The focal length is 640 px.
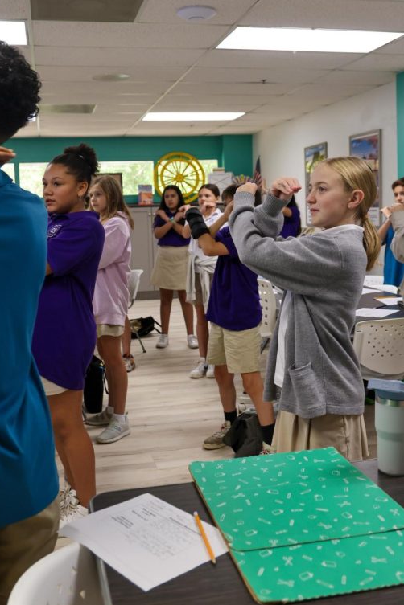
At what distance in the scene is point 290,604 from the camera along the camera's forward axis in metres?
0.86

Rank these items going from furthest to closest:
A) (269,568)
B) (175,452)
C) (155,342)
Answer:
1. (155,342)
2. (175,452)
3. (269,568)

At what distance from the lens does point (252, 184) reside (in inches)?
80.9

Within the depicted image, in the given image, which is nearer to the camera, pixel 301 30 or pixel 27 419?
pixel 27 419

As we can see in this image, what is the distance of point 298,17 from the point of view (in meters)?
4.28

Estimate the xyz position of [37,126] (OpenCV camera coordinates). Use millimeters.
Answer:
(-2480, -2658, 9527)

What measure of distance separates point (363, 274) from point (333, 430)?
1.47 ft

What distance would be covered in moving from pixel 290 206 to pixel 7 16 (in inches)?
87.3

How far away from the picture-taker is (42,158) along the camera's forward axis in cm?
1133

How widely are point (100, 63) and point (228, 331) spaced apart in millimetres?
3291

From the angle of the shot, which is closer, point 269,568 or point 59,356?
point 269,568

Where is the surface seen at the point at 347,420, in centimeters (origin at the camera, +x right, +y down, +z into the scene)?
(41, 33, 183)

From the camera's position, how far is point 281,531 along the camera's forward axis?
1030 millimetres

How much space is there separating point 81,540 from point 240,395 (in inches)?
136

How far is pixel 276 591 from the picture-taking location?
34.5 inches

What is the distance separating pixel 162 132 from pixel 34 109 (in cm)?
1007

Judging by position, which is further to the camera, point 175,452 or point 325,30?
point 325,30

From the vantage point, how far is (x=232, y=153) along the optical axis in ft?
38.2

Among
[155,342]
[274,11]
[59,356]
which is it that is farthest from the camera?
[155,342]

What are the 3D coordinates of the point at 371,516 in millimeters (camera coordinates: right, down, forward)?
(278, 351, 1076)

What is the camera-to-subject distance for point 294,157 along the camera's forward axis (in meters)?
9.50

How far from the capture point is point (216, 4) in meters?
3.94

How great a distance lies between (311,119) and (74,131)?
4039 millimetres
